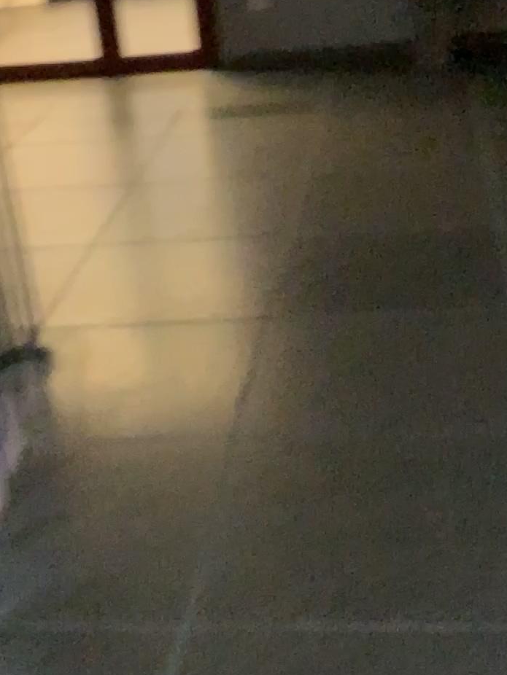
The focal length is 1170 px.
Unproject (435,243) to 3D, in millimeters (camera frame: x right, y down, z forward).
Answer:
(579, -301, 3748)

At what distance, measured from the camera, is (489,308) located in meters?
3.26

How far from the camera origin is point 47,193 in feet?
15.3

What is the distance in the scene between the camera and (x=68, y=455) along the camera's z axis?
2.77 metres

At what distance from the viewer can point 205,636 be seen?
211cm

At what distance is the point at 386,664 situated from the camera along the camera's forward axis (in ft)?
6.56

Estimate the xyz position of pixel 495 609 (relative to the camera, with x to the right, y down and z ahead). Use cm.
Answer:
(43, 49, 211)

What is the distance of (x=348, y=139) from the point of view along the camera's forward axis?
496 centimetres

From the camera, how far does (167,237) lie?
13.3 ft

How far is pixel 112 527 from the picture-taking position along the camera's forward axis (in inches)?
97.2

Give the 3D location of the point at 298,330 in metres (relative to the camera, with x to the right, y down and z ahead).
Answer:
(0.13, -0.02, 3.25)

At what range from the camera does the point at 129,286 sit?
3684 mm
